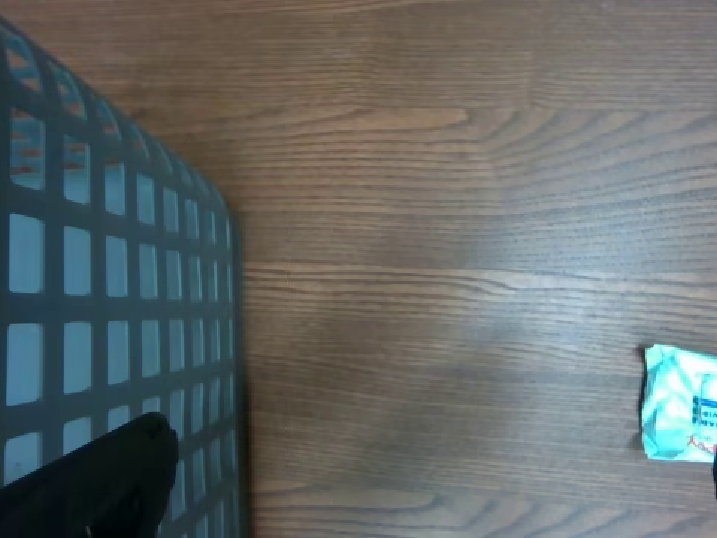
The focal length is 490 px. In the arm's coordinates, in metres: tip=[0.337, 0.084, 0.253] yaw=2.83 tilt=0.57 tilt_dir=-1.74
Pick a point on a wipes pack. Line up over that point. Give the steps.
Wipes pack: pixel (702, 386)
Going straight down, the gripper lands at: (461, 357)
Offset right in the picture: about 0.158 m
Offset up in the picture: about -0.014 m
Picture right, in the arm's axes = (cos(yaw), sin(yaw)) = (cos(2.83), sin(2.83)) = (-0.952, 0.307)
Picture up, in the arm's axes = (-sin(yaw), cos(yaw)) = (-0.307, -0.952)
Move = offset right * picture right + offset up * picture up = 0.158 * (-0.952, 0.307) + (-0.014) * (-0.307, -0.952) = (-0.146, 0.062) m
New position = tip + move = (0.337, 0.084) + (-0.146, 0.062) = (0.191, 0.146) m
Length of the move = sqrt((-0.146)^2 + 0.062^2) = 0.159 m
Already lined up (within 0.02 m)? 0.159 >= 0.02, so no
